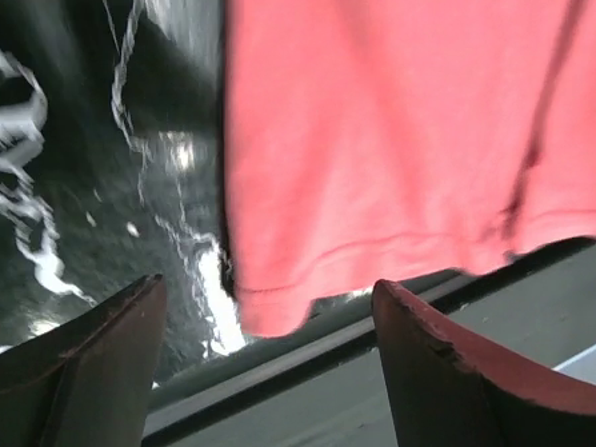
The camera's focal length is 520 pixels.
Prompt: Quick sanity check: is the pink cloth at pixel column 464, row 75 closer than 7.7 centimeters to the end effector tips? (yes/no)
Response: No

